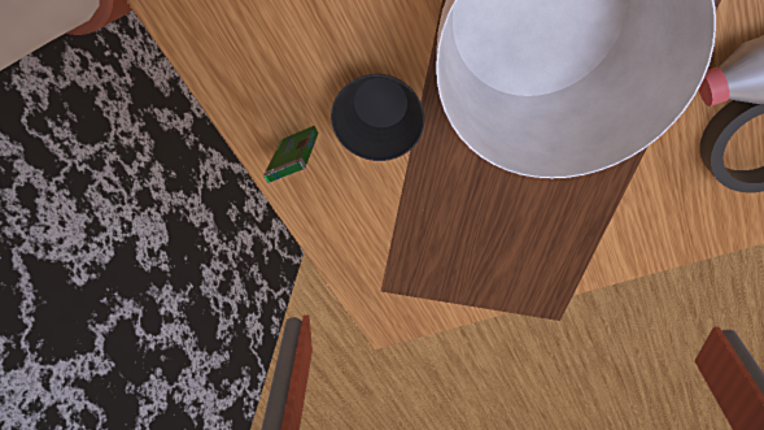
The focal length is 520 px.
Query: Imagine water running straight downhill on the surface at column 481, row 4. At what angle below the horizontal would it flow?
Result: 0 degrees
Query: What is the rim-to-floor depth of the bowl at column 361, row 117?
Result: 3.7 cm
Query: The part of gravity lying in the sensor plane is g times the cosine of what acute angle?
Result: 54 degrees
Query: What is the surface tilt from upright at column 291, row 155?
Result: 0 degrees
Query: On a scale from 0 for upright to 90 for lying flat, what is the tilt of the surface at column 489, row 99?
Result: 13 degrees
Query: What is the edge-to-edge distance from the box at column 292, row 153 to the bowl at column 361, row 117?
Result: 3.0 cm
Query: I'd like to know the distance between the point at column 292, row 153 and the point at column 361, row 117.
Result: 7.7 cm
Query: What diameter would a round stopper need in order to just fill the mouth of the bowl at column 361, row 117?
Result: 8.1 cm
